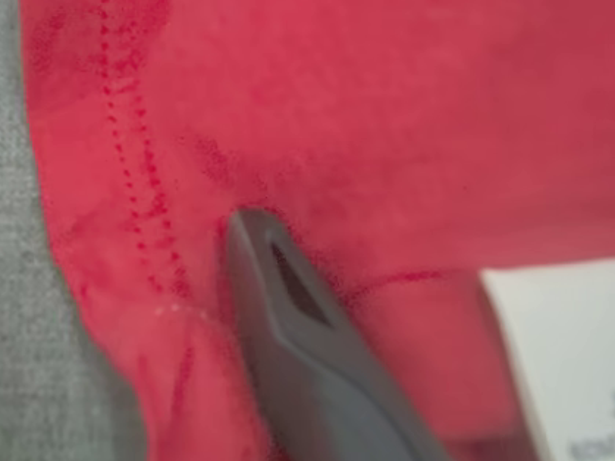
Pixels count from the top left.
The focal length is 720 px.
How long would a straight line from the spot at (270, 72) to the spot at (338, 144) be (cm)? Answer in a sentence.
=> The actual distance between the spot at (270, 72) and the spot at (338, 144) is close to 1.5 cm.
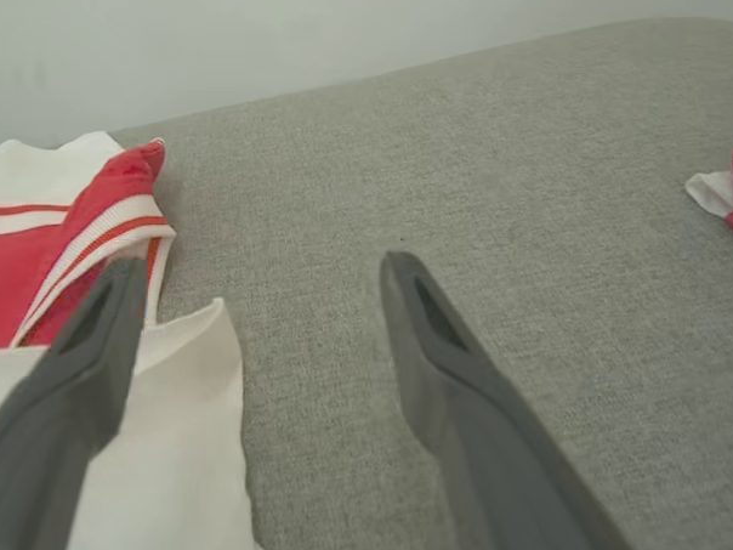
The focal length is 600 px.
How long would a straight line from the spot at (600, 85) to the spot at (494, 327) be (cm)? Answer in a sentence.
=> The actual distance between the spot at (600, 85) and the spot at (494, 327) is close to 18.3 cm.
